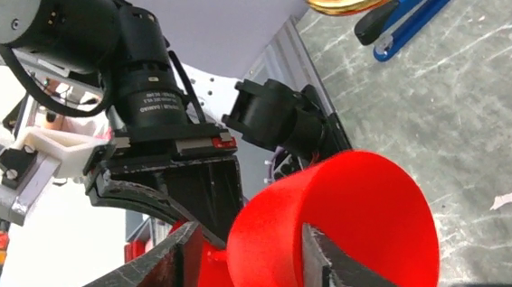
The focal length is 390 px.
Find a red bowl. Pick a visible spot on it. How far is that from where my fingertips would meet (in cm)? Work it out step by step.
Where the fingertips would meet: at (251, 228), depth ≈ 14.9 cm
Red bowl: at (354, 196), depth ≈ 16.2 cm
Forward = object depth − fingertip depth = 16.2 − 14.9 = 1.3 cm
Right of the fingertips ≈ 4.2 cm
Down from the fingertips ≈ -1.1 cm
Straight-line distance = √(forward² + right² + down²) = √(1.3² + 4.2² + (-1.1)²) = 4.5 cm
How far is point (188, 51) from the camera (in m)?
0.775
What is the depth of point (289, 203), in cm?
15.7
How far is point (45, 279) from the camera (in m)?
2.505
